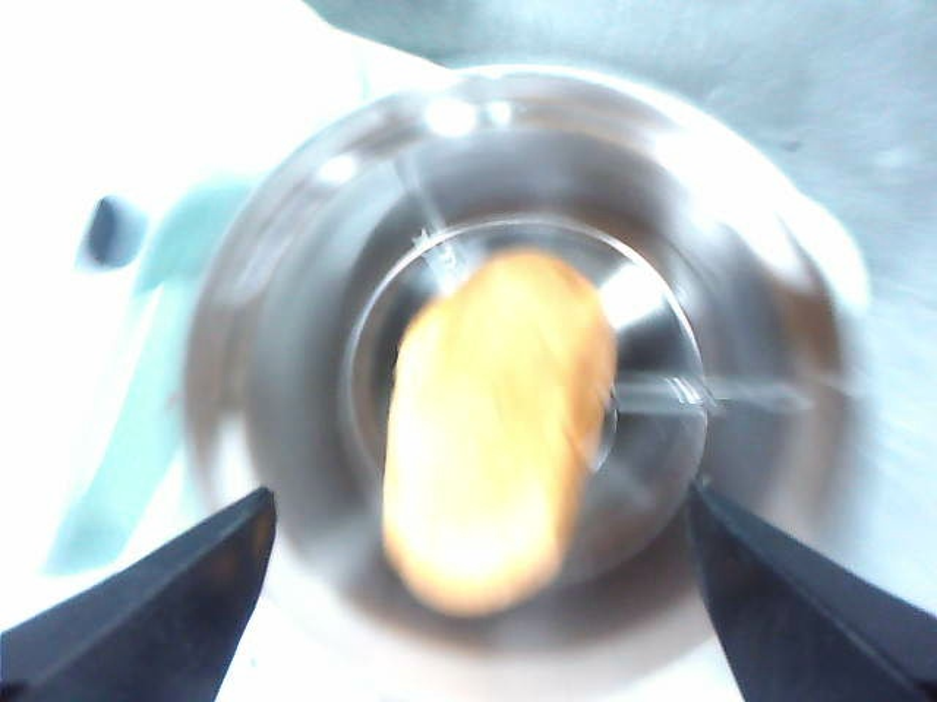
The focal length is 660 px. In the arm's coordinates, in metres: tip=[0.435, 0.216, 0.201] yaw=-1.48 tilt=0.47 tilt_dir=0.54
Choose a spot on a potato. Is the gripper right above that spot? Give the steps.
Potato: pixel (498, 424)
Where the gripper would land: (510, 482)
Offset right in the picture ≈ -0.003 m
Offset up in the picture ≈ 0.013 m
Picture right, in the arm's axes = (cos(yaw), sin(yaw)) = (cos(-1.48), sin(-1.48)) = (0.091, -0.996)
Picture up, in the arm's axes = (-sin(yaw), cos(yaw)) = (0.996, 0.091)
Move = offset right × picture right + offset up × picture up = -0.003 × (0.091, -0.996) + 0.013 × (0.996, 0.091) = (0.013, 0.004) m
Target = tip + move = (0.435, 0.216) + (0.013, 0.004) = (0.448, 0.220) m
Length of the move = √(0.013² + 0.004²) = 0.014 m
Lined up (within 0.02 m)? 0.014 < 0.02, so yes
